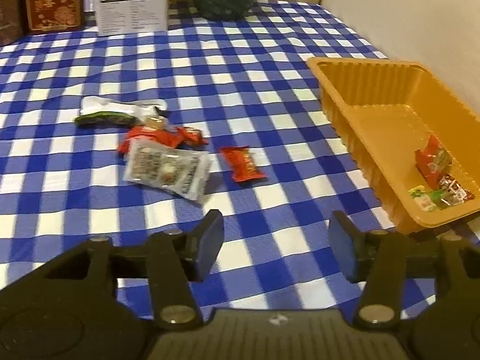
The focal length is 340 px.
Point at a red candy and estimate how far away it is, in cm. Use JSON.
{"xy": [244, 169], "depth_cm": 33.9}
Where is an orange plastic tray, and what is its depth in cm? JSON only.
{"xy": [383, 108], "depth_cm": 49.2}
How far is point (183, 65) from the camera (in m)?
0.496
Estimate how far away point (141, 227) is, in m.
0.280
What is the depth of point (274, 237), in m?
0.296
